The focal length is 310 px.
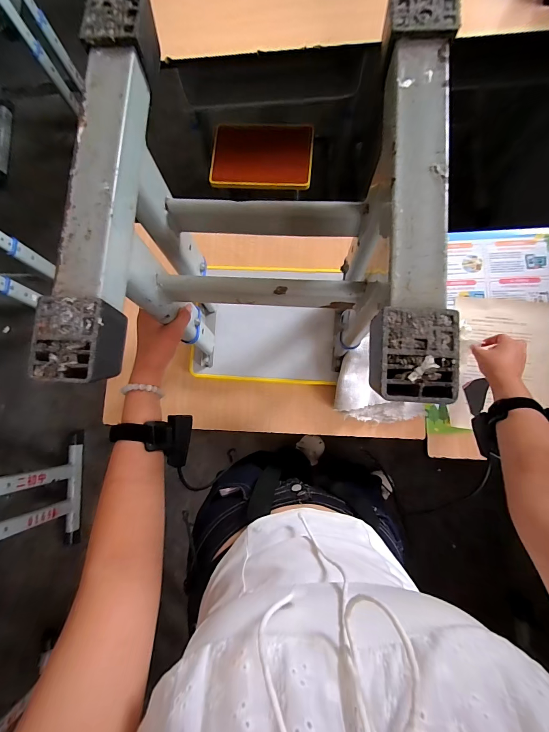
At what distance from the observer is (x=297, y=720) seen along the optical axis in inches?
5.92

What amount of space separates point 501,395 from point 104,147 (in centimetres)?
55.7

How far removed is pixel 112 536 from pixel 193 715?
0.191 meters

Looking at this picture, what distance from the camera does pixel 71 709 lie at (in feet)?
0.591

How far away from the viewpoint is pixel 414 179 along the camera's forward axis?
0.240 metres

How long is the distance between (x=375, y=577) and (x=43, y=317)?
0.366 m

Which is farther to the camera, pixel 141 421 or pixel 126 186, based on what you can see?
pixel 141 421

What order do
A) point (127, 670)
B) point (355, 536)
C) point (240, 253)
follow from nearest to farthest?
1. point (127, 670)
2. point (355, 536)
3. point (240, 253)

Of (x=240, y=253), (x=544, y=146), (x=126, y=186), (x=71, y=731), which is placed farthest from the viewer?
(x=544, y=146)

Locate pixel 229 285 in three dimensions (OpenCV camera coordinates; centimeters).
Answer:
(-5.2, -9.0, 35.9)

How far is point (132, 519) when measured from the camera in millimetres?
319

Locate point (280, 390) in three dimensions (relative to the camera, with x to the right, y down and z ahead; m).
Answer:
(0.010, 0.053, 0.643)

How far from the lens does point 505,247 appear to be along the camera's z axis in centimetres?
66.5

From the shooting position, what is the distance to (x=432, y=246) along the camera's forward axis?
0.761 ft

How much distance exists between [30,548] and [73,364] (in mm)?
1547

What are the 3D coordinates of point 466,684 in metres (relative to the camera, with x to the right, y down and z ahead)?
(0.105, 0.176, 0.168)

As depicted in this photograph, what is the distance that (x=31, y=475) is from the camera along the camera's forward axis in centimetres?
105.4

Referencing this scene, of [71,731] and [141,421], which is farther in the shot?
[141,421]

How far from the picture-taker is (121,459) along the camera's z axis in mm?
341

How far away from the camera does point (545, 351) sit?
2.048ft

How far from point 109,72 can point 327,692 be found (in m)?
0.470

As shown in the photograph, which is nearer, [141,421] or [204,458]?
[141,421]

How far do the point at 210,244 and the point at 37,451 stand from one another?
1263 mm
